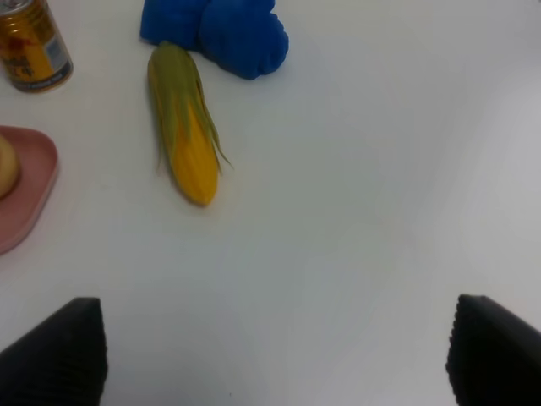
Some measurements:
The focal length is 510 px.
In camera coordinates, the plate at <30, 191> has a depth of 18 inches.
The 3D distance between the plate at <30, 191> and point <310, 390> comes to 12 inches.
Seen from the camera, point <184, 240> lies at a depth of 17 inches.
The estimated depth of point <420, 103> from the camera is 21 inches.
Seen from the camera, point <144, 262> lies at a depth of 17 inches.
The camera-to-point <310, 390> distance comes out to 14 inches.
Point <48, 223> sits 17 inches from the camera.
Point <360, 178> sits 19 inches from the camera.
